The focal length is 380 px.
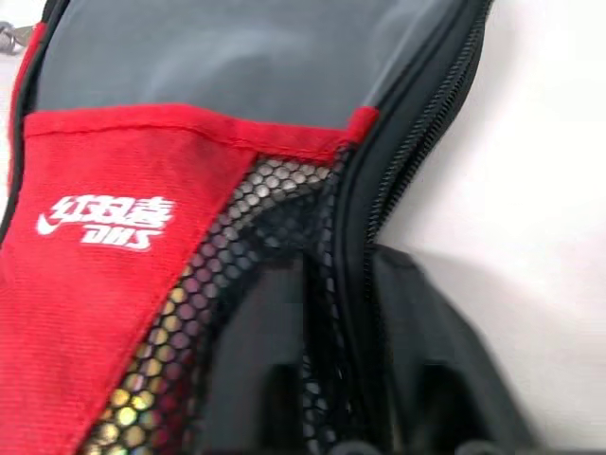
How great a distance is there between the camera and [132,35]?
0.140 metres

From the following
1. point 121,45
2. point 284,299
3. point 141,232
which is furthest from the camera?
point 121,45

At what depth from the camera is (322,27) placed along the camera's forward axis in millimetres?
123

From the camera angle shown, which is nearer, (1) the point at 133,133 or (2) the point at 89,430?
(2) the point at 89,430

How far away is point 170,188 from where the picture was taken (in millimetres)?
104

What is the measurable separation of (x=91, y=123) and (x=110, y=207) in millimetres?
36

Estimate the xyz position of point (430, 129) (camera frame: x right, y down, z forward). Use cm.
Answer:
(3.6, -2.7, 10.2)

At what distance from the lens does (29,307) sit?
3.85 inches

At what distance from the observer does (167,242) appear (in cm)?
9.7

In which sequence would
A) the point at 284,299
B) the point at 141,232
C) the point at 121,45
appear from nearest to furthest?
the point at 284,299 < the point at 141,232 < the point at 121,45

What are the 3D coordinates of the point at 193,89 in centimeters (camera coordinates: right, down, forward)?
(-3.4, -4.5, 12.2)

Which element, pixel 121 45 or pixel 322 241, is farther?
pixel 121 45

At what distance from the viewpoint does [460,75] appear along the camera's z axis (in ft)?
0.345

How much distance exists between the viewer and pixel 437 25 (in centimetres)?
10.5

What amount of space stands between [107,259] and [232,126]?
0.051 meters

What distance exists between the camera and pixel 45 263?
10.5 centimetres

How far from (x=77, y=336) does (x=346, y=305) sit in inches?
2.55

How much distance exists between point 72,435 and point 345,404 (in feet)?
0.195

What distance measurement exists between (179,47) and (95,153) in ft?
0.160

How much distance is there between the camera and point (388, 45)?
11.0 centimetres

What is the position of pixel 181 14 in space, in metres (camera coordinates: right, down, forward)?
(-0.045, -0.082, 0.142)

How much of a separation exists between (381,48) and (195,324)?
94 millimetres

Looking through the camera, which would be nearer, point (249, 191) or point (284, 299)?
point (284, 299)
